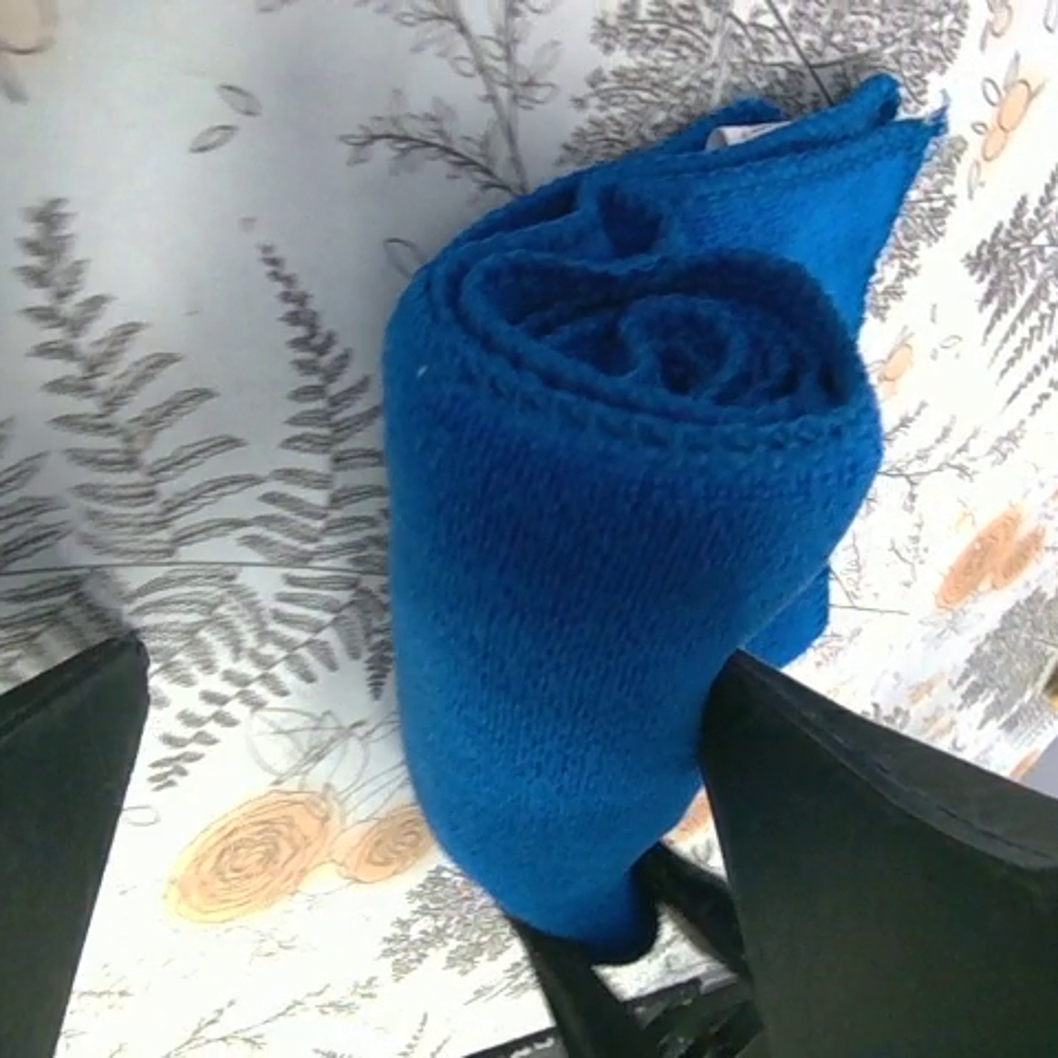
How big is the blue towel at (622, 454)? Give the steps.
Actual size: about 14.2 cm
Endpoints: (537, 927), (681, 133)
Size in pixels = sqrt((681 - 537)^2 + (927 - 133)^2) = 807 px
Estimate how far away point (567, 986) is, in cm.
17.8
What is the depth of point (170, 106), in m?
0.108
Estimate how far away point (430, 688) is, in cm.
14.6
